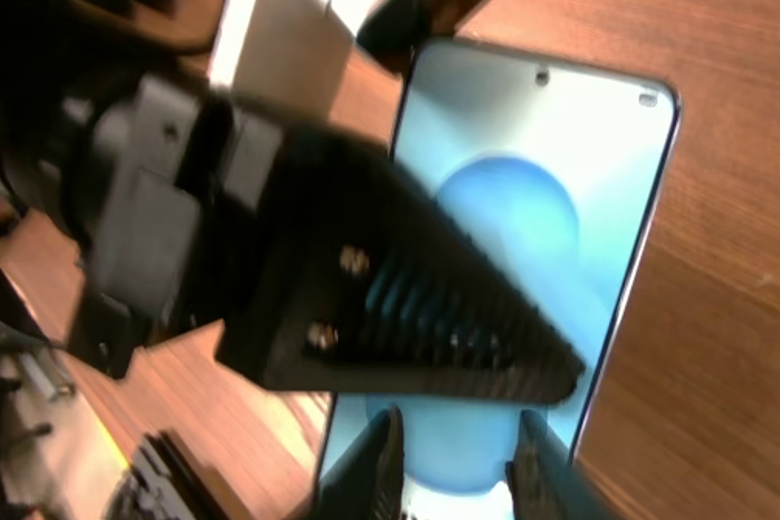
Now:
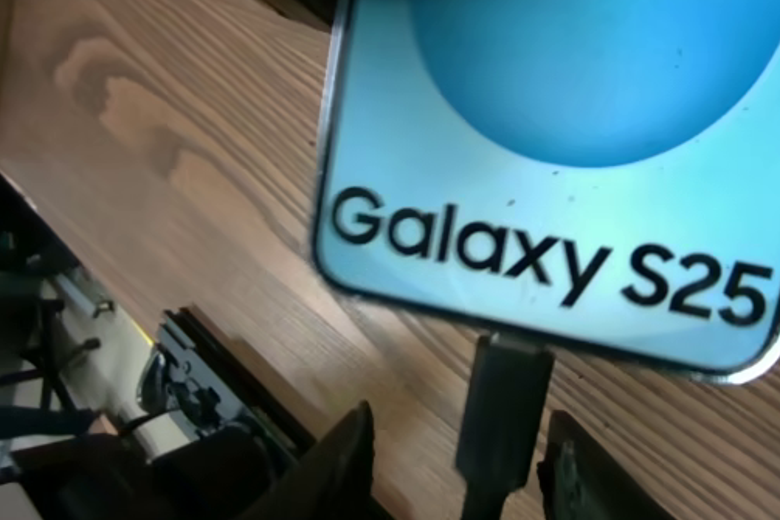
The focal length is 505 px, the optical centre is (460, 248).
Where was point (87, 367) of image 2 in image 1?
[31, 454]
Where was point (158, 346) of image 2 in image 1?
[132, 468]
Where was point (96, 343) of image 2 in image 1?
[47, 429]
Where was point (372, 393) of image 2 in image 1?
out of view
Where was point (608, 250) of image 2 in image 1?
out of view
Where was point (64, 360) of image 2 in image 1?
[7, 446]
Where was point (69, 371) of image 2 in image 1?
[10, 458]
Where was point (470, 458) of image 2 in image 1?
moved
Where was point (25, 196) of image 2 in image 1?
[27, 302]
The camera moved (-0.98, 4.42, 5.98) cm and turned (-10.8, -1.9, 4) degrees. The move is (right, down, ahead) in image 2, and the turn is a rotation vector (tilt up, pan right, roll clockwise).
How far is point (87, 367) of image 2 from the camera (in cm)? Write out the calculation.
Match in image 1: (31, 454)
Lens distortion: small
With the camera's turn undone = (31, 454) rotated by (10.8, 1.9, -4) degrees = (94, 372)
Shift in x = 94 - 87 = 7 px, too small to triangulate
Depth ≈ 219.7 cm
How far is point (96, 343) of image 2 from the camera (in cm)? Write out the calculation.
Match in image 1: (47, 429)
Lens distortion: small
With the camera's turn undone = (47, 429) rotated by (10.8, 1.9, -4) degrees = (103, 349)
Shift in x = 103 - 96 = 7 px, too small to triangulate
Depth ≈ 214.8 cm
